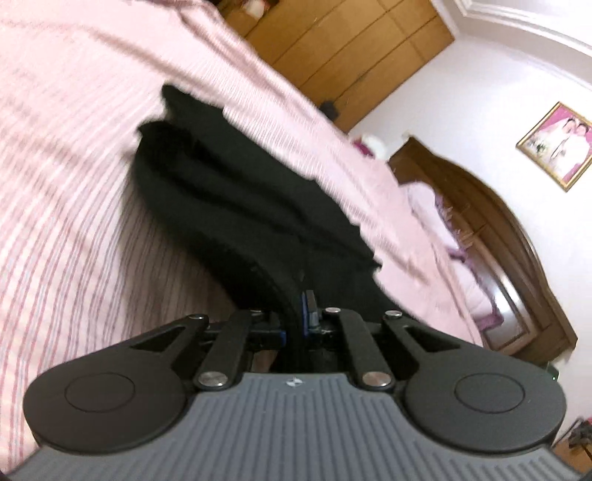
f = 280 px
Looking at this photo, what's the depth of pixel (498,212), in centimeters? Pixel (498,212) sits about 144.3 centimeters away.
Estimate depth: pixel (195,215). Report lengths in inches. Close to 8.5 inches.
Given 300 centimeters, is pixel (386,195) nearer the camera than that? yes
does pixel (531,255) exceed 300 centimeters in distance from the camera no
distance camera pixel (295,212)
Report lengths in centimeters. Maybe 38.5 centimeters.
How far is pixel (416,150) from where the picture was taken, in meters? Somewhere near 2.184 meters.
